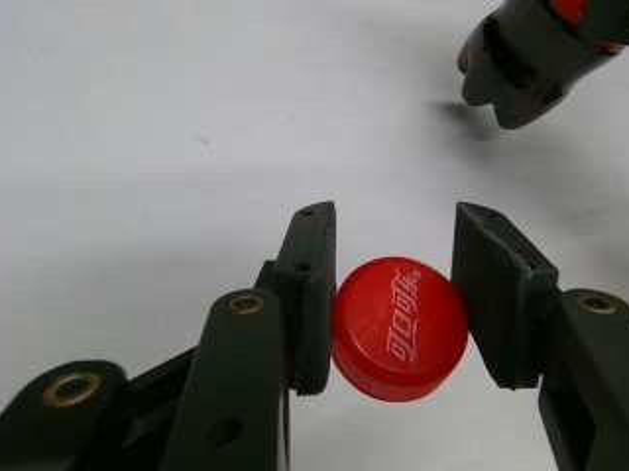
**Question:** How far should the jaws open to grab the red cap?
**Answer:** 0.029 m.

